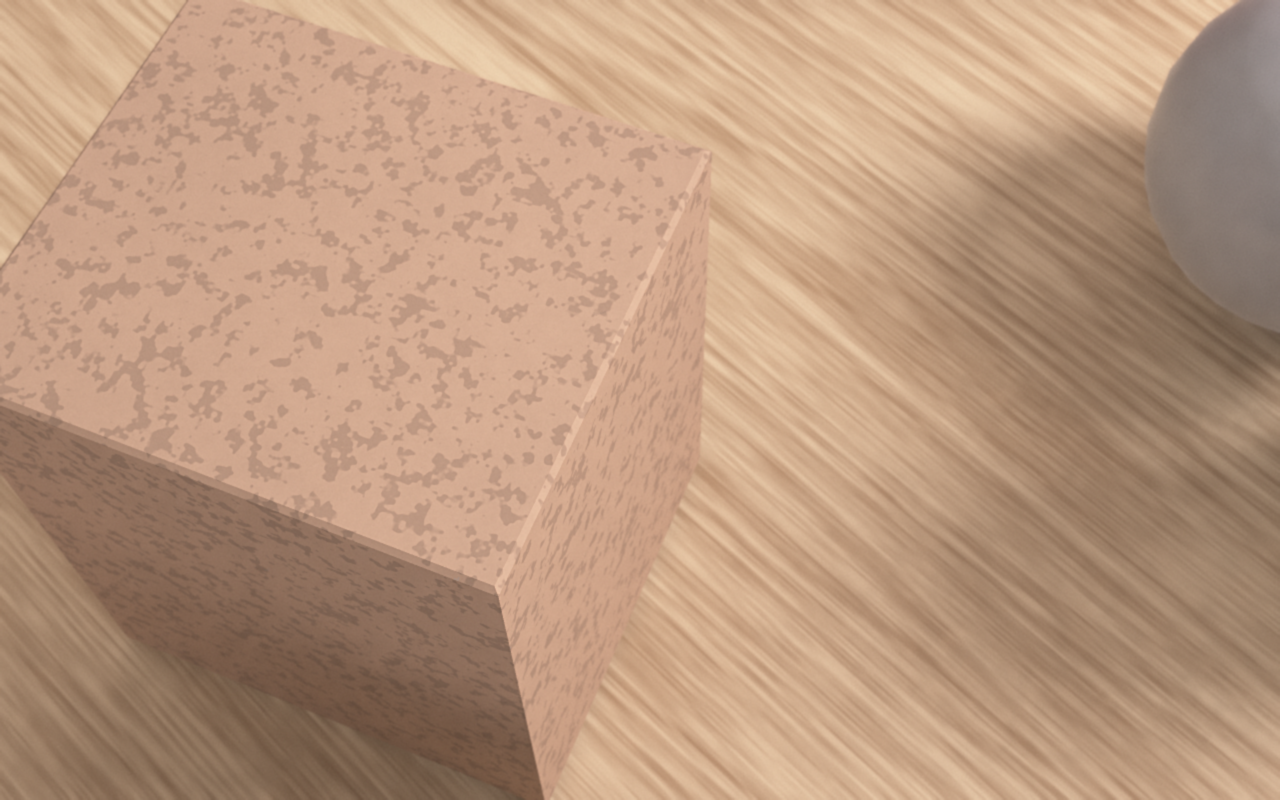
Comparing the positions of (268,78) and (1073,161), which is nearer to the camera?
(268,78)

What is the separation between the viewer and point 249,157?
9.29 inches

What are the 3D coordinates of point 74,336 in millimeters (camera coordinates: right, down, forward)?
(-74, -8, 223)

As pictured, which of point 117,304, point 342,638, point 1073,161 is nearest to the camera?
point 117,304

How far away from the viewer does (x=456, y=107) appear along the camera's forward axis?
24.0 cm

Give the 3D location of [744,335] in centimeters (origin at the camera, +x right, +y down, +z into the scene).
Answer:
(2.0, -1.3, 33.3)

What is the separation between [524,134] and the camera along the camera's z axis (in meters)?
0.237

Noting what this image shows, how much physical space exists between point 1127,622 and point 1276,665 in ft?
0.086

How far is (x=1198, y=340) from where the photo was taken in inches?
13.05

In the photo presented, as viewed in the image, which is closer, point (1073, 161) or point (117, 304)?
point (117, 304)

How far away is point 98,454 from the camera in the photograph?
22.0 cm

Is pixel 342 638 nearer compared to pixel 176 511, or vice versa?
pixel 176 511

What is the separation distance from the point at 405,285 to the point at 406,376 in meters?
0.014

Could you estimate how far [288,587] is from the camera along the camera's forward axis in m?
0.237

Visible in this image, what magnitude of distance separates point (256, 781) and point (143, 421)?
0.098m

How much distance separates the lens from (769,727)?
296mm

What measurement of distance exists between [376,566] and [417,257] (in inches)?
1.67

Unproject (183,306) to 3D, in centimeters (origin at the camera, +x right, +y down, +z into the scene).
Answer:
(-6.0, -1.2, 22.5)

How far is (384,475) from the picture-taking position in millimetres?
212

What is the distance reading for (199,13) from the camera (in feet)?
0.816

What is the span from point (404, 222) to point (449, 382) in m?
0.026

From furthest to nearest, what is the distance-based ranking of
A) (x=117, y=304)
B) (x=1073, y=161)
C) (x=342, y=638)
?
1. (x=1073, y=161)
2. (x=342, y=638)
3. (x=117, y=304)

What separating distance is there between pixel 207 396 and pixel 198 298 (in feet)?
0.049
